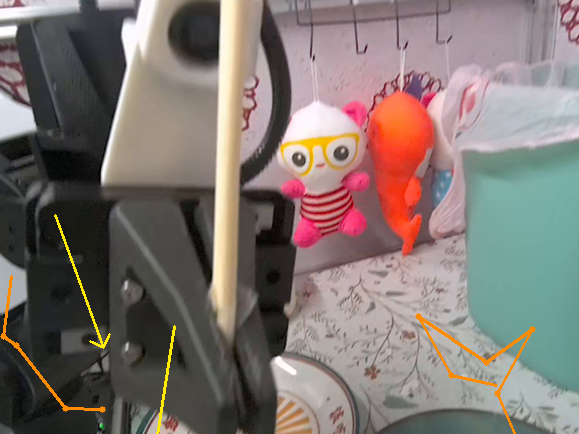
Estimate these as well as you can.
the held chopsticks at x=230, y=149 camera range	0.124 m
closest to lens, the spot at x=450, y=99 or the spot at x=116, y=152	the spot at x=116, y=152
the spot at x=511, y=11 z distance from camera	0.754 m
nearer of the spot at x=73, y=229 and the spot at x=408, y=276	the spot at x=73, y=229
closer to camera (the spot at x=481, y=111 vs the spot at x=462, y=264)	the spot at x=481, y=111
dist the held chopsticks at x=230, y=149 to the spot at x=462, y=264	0.612 m
